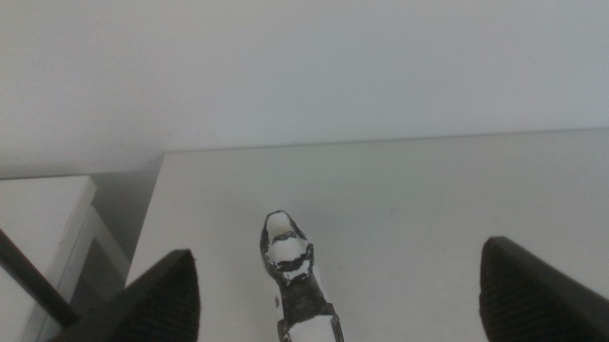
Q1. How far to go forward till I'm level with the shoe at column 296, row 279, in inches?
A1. 9.9 inches

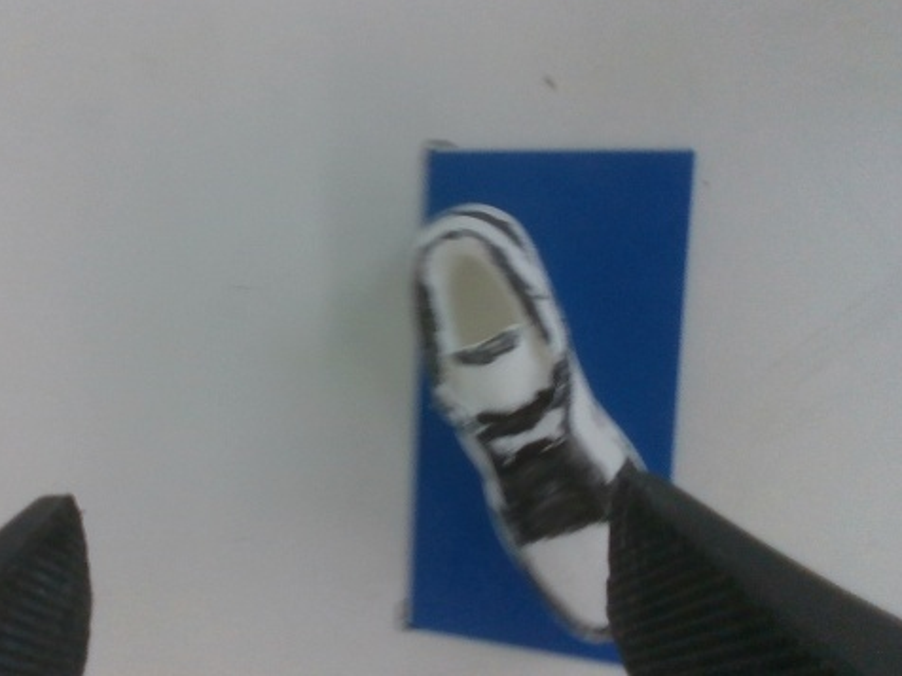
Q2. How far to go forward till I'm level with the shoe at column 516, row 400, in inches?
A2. 6.3 inches

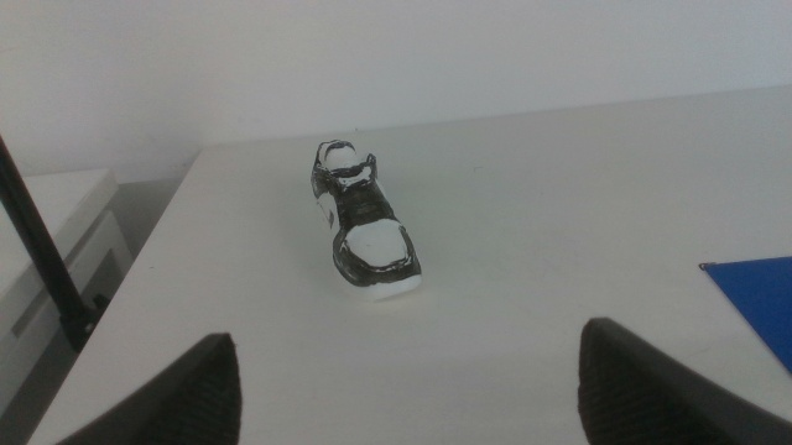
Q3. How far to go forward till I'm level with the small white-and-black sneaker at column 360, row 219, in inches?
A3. 10.0 inches

